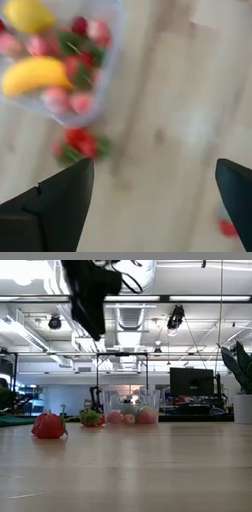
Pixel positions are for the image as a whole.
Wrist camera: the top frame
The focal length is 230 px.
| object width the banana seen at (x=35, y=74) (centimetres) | 4.1 |
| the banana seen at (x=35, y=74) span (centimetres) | 7.9 |
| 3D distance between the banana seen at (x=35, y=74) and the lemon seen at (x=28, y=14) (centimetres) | 7.1 |
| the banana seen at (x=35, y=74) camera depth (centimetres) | 26.8 |
